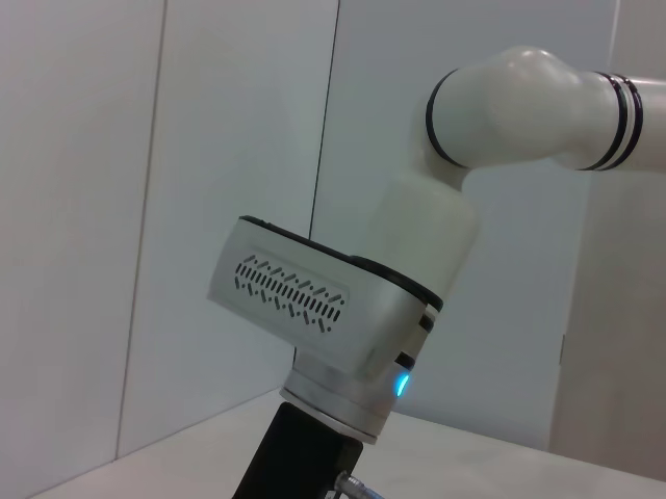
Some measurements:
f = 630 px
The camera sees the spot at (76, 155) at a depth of 21.1 inches.
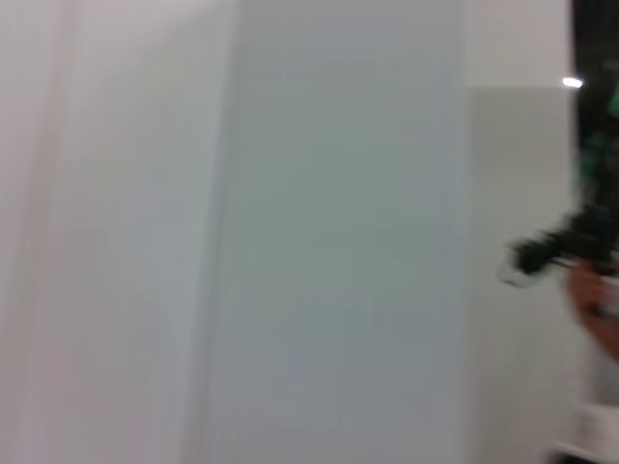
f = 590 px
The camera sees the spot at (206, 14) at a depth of 34.8 inches.
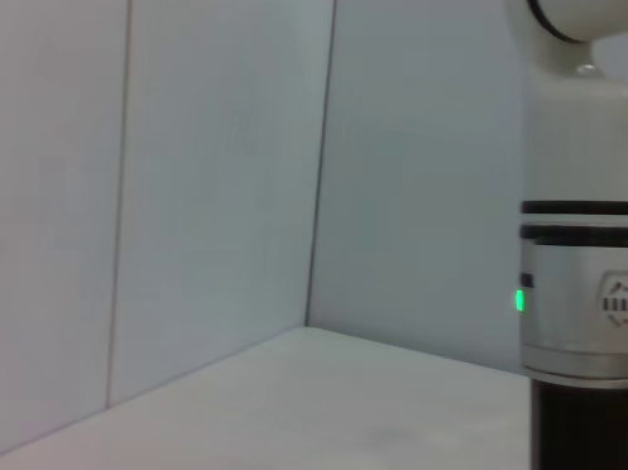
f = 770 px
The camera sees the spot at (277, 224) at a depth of 35.3 inches.
